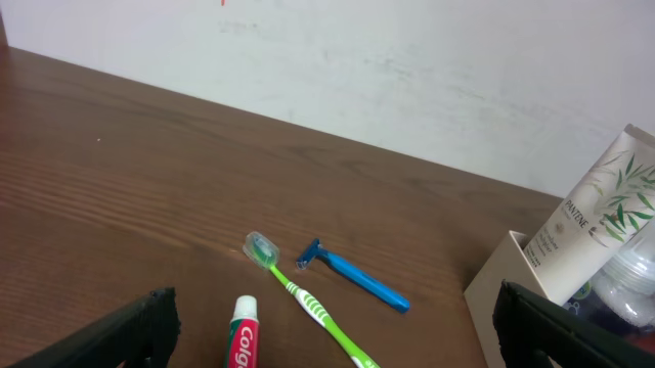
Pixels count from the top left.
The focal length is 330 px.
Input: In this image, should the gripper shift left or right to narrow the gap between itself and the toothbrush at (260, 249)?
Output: Left.
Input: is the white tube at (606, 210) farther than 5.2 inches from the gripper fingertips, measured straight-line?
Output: Yes.
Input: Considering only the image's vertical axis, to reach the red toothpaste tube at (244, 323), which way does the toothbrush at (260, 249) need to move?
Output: Down.
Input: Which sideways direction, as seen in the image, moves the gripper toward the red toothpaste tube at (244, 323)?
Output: Left.
